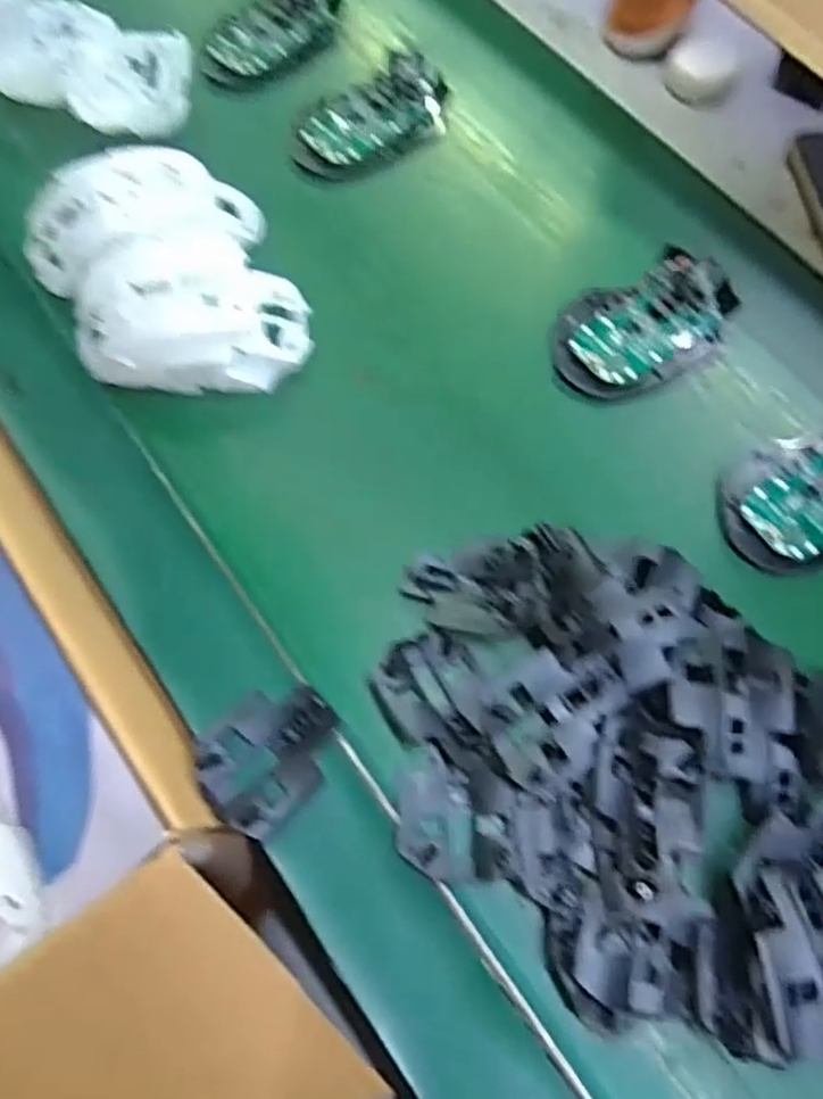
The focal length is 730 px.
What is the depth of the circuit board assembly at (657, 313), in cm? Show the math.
Opposite edges: (558, 378), (728, 279)
Physical span ≈ 11.4 cm
Apparent span = sqrt((728 - 558)^2 + (378 - 279)^2) = 197 px
Distance from the camera = focal length * physical span / apparent span = 730 * 11.4 / 197 = 42.2 cm
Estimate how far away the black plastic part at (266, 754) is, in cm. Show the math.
Opposite edges: (210, 807), (331, 708)
Physical span ≈ 7.1 cm
Apparent span = sqrt((331 - 210)^2 + (807 - 708)^2) = 156 px
Distance from the camera = focal length * physical span / apparent span = 730 * 7.1 / 156 = 33.2 cm
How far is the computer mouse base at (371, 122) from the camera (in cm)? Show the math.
Opposite edges: (301, 168), (442, 75)
Physical span ≈ 11.2 cm
Apparent span = sqrt((442 - 301)^2 + (168 - 75)^2) = 169 px
Distance from the camera = focal length * physical span / apparent span = 730 * 11.2 / 169 = 48.4 cm
